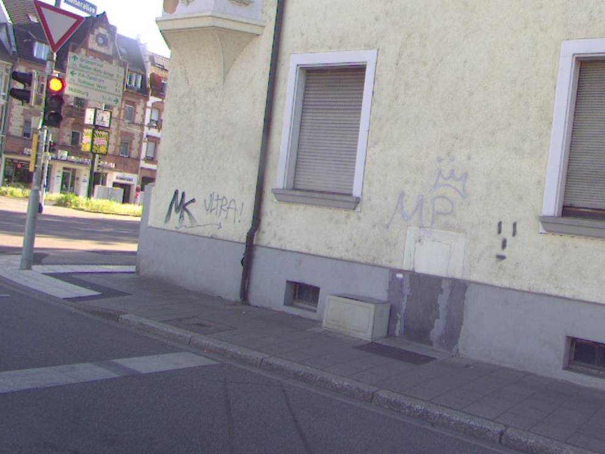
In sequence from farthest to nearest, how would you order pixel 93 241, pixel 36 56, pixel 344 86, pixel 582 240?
pixel 36 56
pixel 93 241
pixel 344 86
pixel 582 240

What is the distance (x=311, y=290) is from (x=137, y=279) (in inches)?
137

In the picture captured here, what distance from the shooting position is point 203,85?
10258 millimetres

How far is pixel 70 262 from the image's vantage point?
12428mm

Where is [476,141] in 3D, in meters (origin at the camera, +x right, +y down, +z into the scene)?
(2.09, -0.99, 7.09)

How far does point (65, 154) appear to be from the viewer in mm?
61376

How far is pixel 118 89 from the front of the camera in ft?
38.4

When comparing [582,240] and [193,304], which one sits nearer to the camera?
[582,240]

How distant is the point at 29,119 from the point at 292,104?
190 feet

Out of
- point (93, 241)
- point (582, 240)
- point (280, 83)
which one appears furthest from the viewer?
point (93, 241)

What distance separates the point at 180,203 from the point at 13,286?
2.61 metres

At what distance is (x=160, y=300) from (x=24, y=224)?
14020 mm

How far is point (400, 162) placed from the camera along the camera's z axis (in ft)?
25.5

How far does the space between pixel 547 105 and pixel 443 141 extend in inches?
52.5

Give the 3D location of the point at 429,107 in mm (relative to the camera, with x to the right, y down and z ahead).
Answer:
(1593, -1446, 7514)

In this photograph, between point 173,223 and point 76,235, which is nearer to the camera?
point 173,223

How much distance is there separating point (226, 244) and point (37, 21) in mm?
4601

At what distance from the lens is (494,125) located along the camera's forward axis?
692 centimetres

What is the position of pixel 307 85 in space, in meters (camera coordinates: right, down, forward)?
(0.09, -1.99, 9.02)

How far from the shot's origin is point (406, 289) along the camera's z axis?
7509 mm

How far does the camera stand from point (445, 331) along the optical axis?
713 centimetres

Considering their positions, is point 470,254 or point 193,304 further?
point 193,304

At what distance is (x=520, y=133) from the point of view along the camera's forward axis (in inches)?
265
